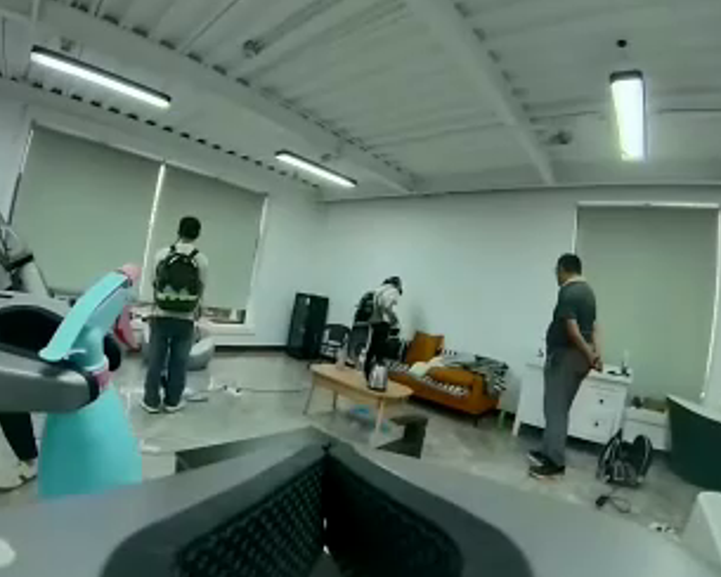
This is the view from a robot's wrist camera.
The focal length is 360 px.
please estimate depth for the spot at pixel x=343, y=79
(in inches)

105.7 in

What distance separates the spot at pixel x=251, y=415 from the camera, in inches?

120.3 in

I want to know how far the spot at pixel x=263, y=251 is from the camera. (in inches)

222.5 in

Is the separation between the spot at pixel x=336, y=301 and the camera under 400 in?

yes

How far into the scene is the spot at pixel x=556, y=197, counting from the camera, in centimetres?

395.5 cm

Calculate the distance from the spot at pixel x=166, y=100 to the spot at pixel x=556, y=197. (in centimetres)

426.6 cm

